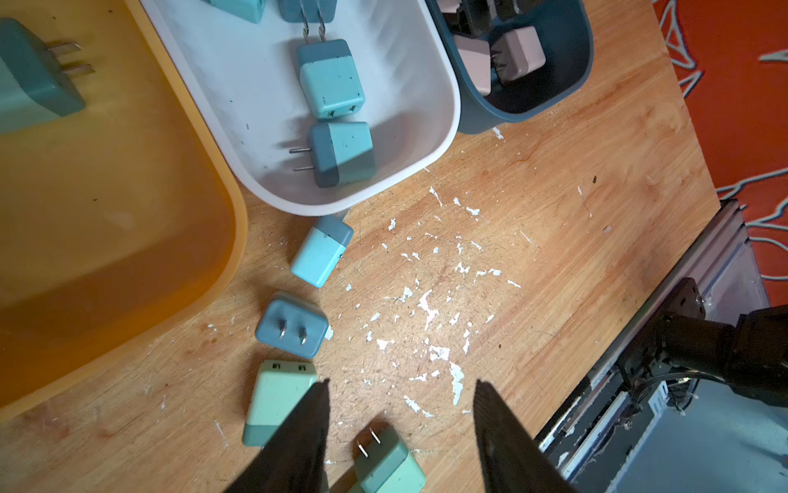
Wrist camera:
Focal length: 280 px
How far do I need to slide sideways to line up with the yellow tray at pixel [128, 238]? Estimate: 6.9 in to the left.
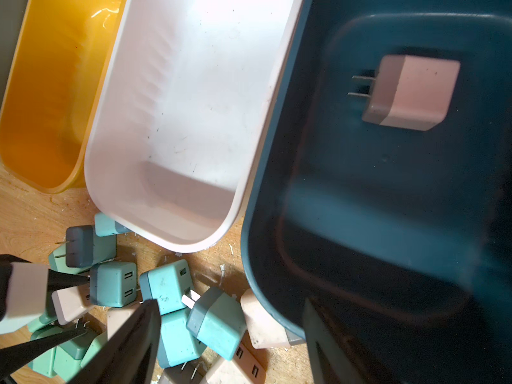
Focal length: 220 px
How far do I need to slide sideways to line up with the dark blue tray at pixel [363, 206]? Estimate: 4.2 in to the right.
